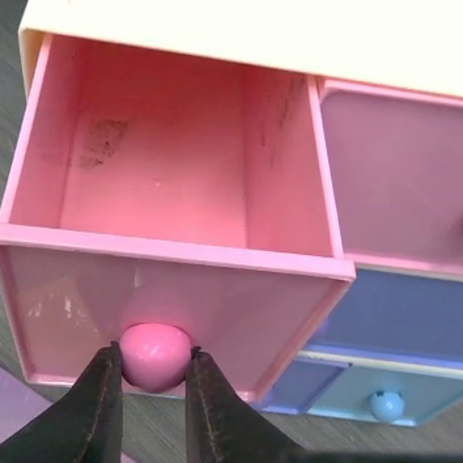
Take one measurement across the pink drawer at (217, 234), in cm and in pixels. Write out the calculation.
True size ≈ 7.1 cm
Endpoints: (2, 202), (342, 254)
Size in the image = √((342 - 2)² + (254 - 202)²) = 344 px
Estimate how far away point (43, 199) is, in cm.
15.1
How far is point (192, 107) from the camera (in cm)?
21.7
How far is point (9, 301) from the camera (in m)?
0.130
